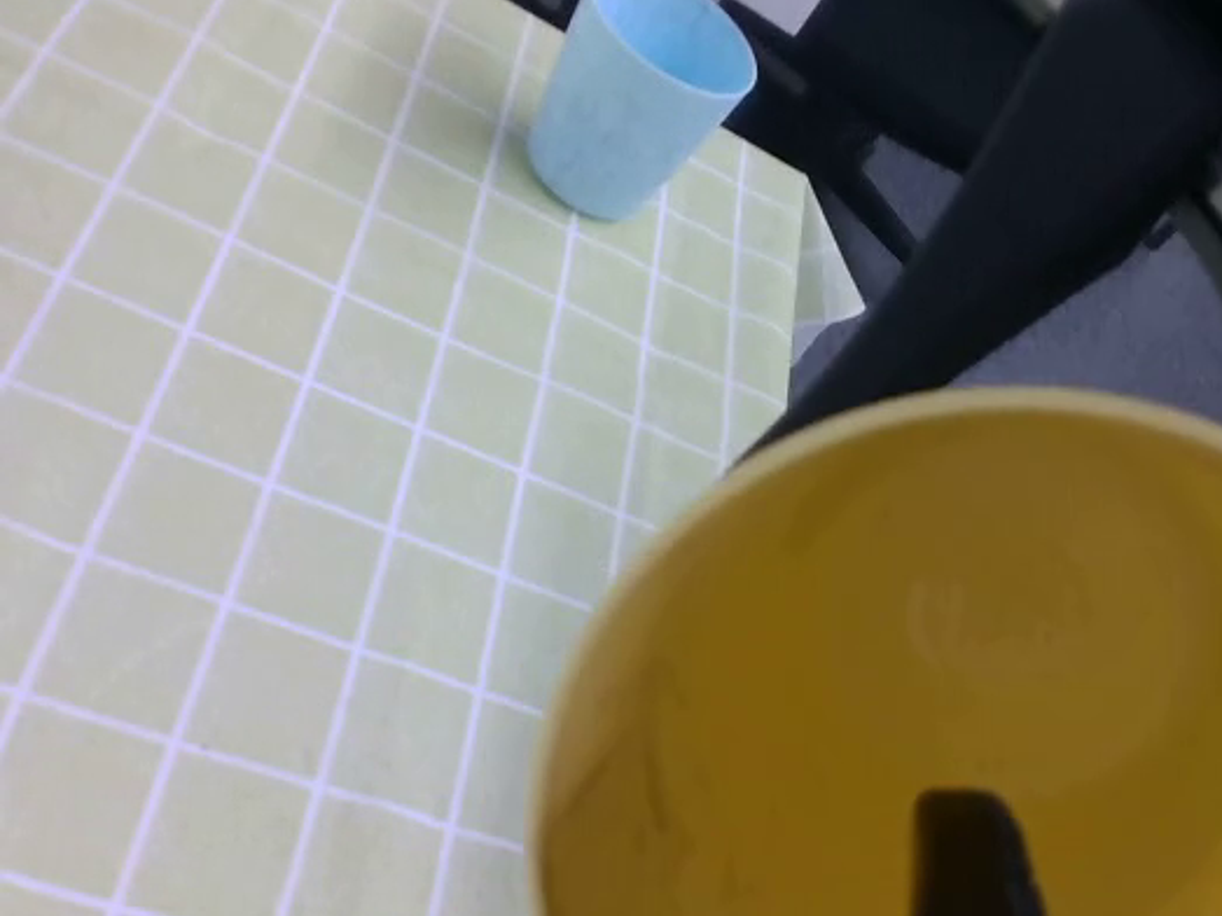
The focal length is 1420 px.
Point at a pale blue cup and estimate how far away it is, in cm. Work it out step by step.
Position in the image: (646, 87)
Endpoints: (566, 40), (696, 151)
Size in pixels = sqrt((696 - 566)**2 + (151 - 40)**2) = 171 px
True size ~ 8.8 cm
Depth = focal length * true size / size in pixels = 1420 * 8.8 / 171 = 73.1 cm
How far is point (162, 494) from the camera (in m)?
0.522
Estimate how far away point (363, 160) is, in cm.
71.2
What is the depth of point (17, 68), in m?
0.611
